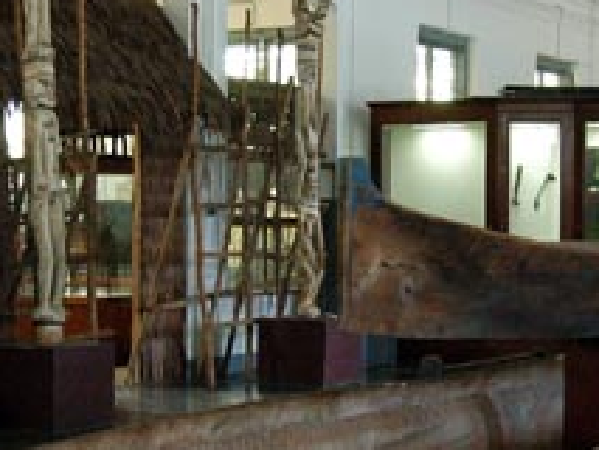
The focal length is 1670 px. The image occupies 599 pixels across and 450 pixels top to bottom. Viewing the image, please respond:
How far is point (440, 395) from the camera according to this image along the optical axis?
5421 millimetres

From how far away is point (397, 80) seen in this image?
16533 millimetres

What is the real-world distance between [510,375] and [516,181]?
1050 centimetres

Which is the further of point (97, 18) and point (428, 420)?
point (97, 18)

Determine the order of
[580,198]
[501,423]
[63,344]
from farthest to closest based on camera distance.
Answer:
[580,198] → [63,344] → [501,423]

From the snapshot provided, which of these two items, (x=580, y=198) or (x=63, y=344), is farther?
(x=580, y=198)

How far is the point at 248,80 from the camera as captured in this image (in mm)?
14209

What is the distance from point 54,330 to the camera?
10.2 metres

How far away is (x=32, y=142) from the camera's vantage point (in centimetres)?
1004

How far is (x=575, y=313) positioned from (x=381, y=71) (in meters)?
11.6

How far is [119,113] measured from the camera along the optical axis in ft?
38.9

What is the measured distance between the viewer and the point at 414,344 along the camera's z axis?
15429mm

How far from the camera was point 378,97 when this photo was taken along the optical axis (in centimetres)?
1617

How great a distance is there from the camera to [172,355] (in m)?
13.0

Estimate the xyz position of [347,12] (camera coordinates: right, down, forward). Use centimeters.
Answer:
(45, -196, 1558)

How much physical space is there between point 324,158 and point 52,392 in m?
5.85

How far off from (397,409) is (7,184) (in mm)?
6430

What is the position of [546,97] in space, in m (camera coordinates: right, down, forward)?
(2.36, -1.22, 15.98)

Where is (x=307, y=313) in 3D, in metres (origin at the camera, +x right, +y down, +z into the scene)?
(0.07, 0.69, 13.00)

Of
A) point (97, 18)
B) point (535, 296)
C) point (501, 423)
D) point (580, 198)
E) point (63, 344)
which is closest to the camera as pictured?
point (535, 296)

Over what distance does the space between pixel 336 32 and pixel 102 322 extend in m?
3.80

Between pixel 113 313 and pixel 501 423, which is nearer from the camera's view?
pixel 501 423

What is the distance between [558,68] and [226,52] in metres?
7.19
